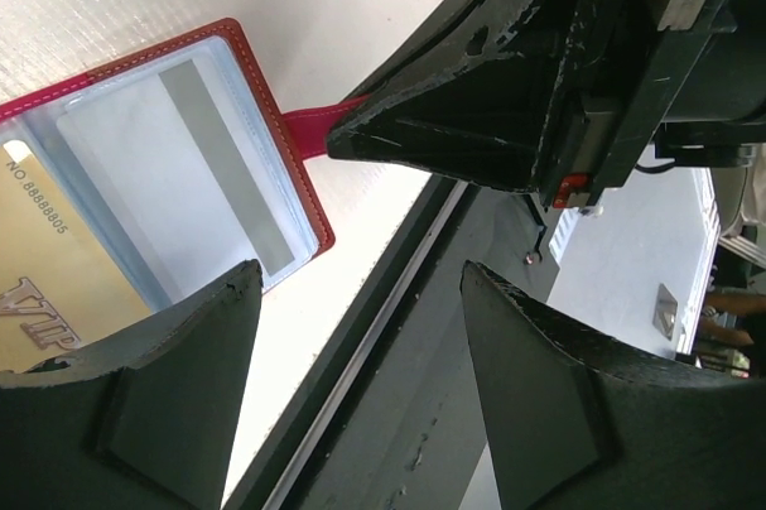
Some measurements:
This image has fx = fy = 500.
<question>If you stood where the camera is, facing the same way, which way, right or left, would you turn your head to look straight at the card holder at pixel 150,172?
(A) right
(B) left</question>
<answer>(B)</answer>
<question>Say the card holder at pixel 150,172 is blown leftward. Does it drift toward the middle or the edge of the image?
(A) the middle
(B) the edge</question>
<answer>(B)</answer>
